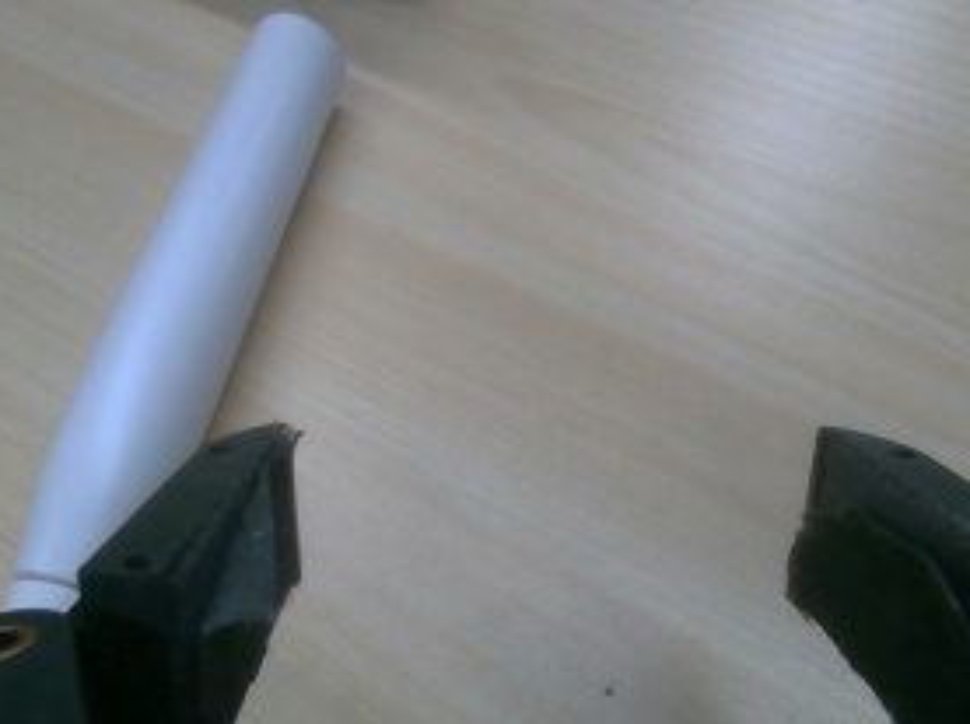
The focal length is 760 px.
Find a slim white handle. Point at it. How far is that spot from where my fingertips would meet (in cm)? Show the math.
Where the fingertips would meet: pixel (538, 463), depth: about 11.2 cm
Slim white handle: pixel (152, 382), depth: about 14.2 cm
Ahead = object depth - fingertip depth = 14.2 - 11.2 = 3.0 cm
Right of the fingertips: about -7.0 cm
Down from the fingertips: about -1.3 cm
Distance = sqrt(ahead^2 + right^2 + down^2) = sqrt(3.0^2 + (-7.0)^2 + (-1.3)^2) = 7.7 cm
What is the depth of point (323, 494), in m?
0.150
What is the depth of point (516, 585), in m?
0.140
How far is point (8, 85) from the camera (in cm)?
22.1
